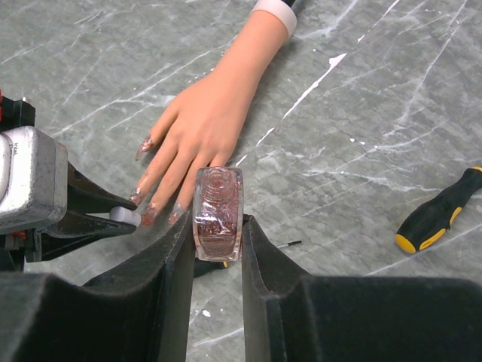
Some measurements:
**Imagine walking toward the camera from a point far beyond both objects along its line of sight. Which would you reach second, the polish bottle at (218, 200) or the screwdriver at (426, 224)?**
the polish bottle

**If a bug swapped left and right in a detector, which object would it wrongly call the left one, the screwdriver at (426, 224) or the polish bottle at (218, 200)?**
the screwdriver

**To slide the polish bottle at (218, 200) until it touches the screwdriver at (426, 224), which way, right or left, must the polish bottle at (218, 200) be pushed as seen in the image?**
right

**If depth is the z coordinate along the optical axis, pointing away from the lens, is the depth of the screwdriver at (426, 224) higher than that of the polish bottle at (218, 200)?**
yes

